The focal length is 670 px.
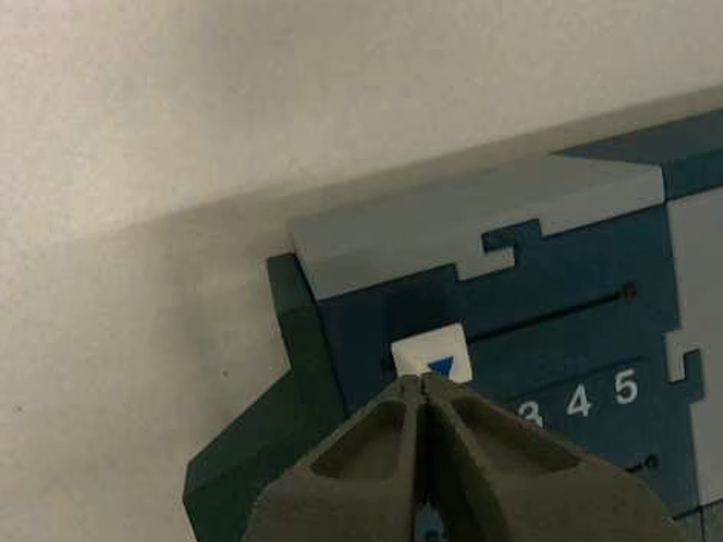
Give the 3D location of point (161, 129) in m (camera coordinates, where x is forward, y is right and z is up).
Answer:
(0.234, -0.069, 0.049)

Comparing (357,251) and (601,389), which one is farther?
(601,389)

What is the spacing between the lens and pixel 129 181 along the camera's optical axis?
23.5 cm

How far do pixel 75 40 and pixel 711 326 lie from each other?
0.723 feet

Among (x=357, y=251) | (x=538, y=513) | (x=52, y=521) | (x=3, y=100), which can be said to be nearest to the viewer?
(x=538, y=513)

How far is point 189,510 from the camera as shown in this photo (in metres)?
0.17

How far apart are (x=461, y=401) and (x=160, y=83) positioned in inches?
6.59

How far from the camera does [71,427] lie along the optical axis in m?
0.25

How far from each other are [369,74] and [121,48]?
0.09 meters

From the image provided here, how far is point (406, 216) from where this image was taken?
191 millimetres

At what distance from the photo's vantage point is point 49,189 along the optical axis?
231 mm

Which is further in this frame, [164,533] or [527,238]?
[164,533]

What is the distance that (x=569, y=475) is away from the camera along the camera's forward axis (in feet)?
0.28

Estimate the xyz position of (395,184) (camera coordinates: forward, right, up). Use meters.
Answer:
(0.252, 0.013, 0.033)

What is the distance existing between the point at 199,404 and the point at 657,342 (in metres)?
0.17

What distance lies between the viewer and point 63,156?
230mm

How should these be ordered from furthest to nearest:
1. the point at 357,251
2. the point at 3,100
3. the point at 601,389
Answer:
the point at 3,100
the point at 601,389
the point at 357,251

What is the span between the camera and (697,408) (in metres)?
0.20

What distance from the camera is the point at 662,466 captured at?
197mm

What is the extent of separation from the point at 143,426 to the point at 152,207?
8.4 cm

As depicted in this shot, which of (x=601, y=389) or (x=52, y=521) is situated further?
(x=52, y=521)

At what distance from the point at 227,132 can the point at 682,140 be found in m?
0.15

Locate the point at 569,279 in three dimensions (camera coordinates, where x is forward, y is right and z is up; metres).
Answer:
(0.178, 0.056, -0.002)
